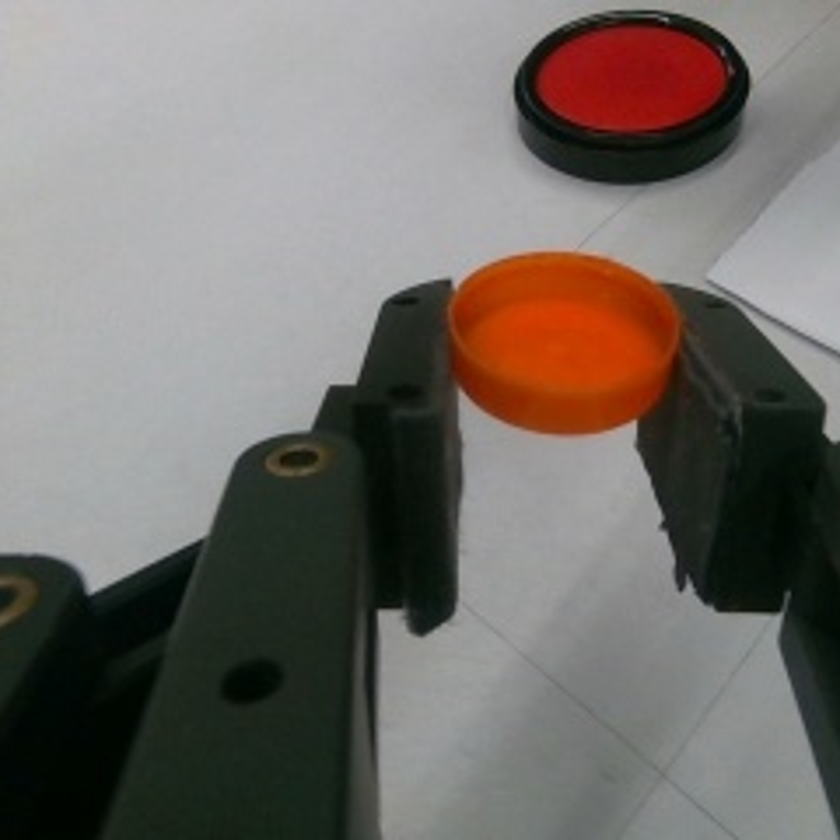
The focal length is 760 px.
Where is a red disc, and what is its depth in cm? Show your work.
Location: (631, 78)
Endpoints: (537, 78), (726, 78)
Size in the image = 726 - 537 = 189 px
Real size ~ 5.5 cm
Depth = focal length * real size / size in the image = 760 * 5.5 / 189 = 22.1 cm
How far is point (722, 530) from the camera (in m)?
0.087
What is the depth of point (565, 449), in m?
0.168
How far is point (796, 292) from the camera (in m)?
0.186
